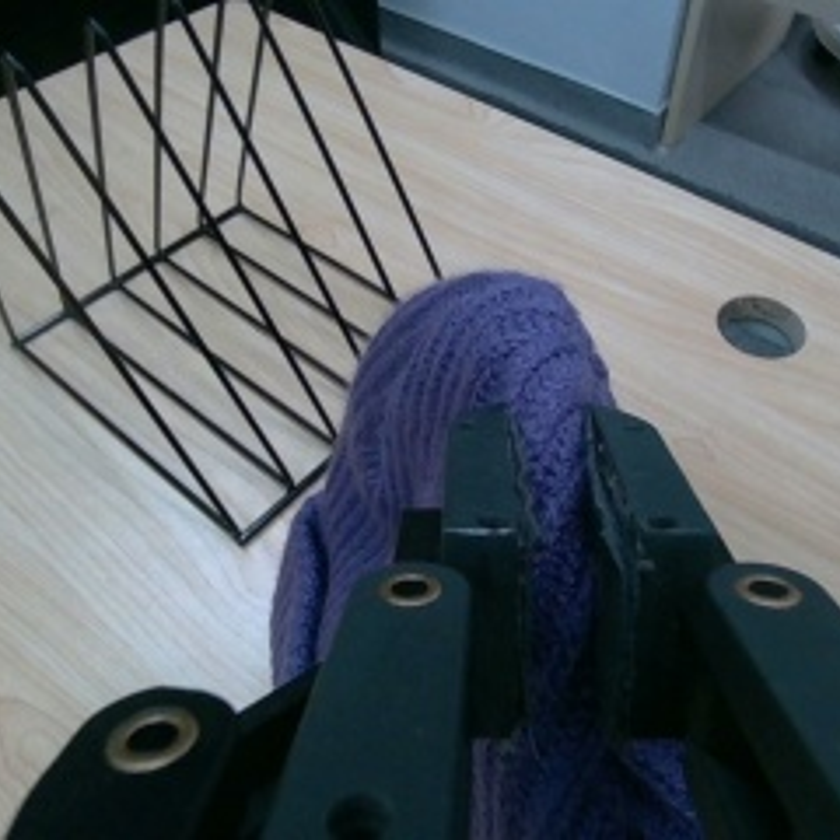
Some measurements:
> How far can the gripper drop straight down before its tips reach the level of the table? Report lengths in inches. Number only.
8.3
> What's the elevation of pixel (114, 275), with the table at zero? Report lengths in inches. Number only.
0.0
